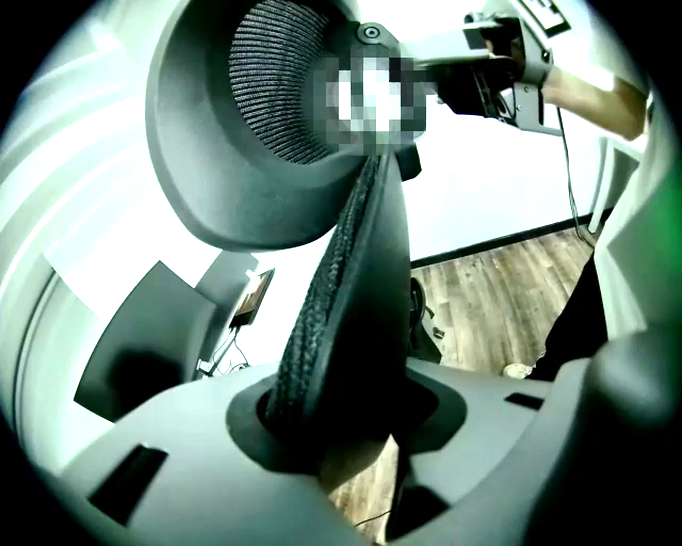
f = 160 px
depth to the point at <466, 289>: 34.1 inches.
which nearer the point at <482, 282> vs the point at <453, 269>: The point at <482, 282>.
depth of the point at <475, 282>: 33.3 inches.
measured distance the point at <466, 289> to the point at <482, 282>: 4.4 inches.
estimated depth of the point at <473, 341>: 27.0 inches.
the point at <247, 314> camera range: 24.0 inches.
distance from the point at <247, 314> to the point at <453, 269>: 49.0 inches.
